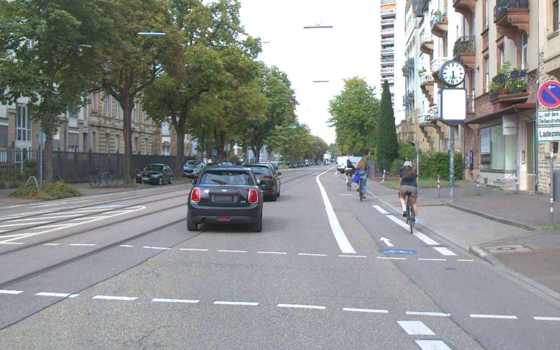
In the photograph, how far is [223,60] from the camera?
50977 mm

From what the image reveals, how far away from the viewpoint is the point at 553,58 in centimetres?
2136

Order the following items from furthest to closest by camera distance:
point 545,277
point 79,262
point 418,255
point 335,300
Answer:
point 418,255
point 79,262
point 545,277
point 335,300

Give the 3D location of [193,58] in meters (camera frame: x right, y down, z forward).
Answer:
(-6.40, -8.30, 47.14)

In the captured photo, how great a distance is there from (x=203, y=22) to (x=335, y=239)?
38427 millimetres

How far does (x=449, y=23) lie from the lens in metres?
46.7

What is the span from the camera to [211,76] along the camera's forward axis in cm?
4710

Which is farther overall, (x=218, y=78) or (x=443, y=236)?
(x=218, y=78)

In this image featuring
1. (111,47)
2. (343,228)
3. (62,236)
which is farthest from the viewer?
(111,47)

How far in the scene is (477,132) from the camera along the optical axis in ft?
128

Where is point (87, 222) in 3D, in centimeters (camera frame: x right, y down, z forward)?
(-482, 113, 1613)

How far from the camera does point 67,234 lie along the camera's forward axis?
529 inches

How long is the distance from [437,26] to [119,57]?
2388 cm

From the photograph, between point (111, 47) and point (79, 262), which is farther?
point (111, 47)

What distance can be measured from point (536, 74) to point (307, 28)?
14.0 metres

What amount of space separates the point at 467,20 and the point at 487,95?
7504 mm

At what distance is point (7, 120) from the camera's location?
148ft

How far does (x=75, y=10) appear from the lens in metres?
29.5

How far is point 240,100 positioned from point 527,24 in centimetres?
4301

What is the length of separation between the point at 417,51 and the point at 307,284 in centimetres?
6251

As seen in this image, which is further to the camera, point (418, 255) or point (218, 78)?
point (218, 78)

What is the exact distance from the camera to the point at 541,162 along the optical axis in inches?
1080

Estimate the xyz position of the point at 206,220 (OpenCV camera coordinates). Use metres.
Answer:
(-1.57, 0.92, 13.58)
